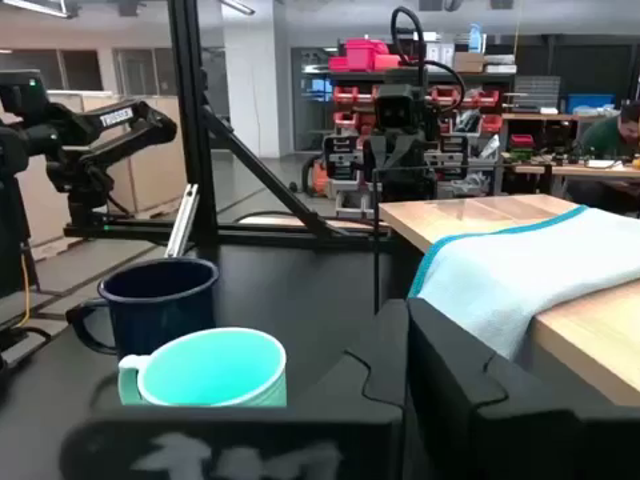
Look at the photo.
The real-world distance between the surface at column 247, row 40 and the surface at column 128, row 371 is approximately 16.6 ft.
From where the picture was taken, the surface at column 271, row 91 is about 15.9 ft away.
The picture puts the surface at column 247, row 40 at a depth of 15.6 ft.
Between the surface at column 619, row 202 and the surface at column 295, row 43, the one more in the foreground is the surface at column 619, row 202.
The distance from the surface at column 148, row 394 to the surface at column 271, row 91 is 16.2 ft.
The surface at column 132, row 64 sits 14.6 ft from the camera.
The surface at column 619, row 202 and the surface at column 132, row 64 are 14.5 ft apart.
